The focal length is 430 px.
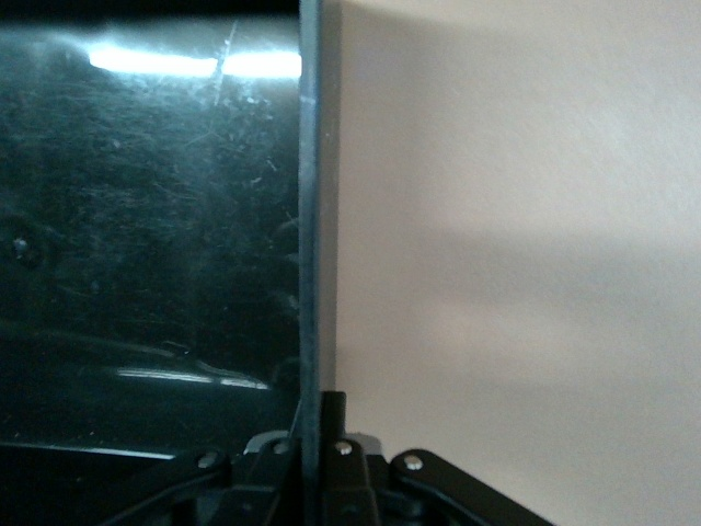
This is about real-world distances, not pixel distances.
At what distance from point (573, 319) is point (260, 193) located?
0.486ft

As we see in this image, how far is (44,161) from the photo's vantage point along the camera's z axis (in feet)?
0.622

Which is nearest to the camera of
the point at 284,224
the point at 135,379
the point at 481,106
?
the point at 481,106

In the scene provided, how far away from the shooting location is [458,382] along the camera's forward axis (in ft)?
0.643

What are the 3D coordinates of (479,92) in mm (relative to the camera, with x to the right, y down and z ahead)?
(49, -67, 165)

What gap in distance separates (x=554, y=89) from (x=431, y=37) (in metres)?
0.052

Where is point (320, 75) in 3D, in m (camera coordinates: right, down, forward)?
(-0.007, -0.042, 0.094)

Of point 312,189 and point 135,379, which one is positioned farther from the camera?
point 135,379

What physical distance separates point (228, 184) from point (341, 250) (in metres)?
0.057

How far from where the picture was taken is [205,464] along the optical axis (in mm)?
109

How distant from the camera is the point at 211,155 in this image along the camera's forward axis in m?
0.183

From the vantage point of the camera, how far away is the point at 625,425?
19.6 centimetres

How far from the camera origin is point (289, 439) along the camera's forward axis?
123mm

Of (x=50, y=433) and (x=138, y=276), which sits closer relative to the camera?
(x=138, y=276)

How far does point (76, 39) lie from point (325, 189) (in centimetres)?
14.4

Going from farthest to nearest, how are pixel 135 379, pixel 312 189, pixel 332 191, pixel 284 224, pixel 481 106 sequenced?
pixel 135 379 > pixel 284 224 > pixel 481 106 > pixel 332 191 > pixel 312 189

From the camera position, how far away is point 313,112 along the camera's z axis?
93 millimetres

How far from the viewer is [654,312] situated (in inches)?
7.17

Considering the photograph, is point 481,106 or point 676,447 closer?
point 481,106

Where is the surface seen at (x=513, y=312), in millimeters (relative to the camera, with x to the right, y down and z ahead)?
(70, 21, 186)

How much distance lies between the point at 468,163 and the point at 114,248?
16.4 centimetres

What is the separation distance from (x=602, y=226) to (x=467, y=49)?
9.1 cm

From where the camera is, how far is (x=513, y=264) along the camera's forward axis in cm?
18.1
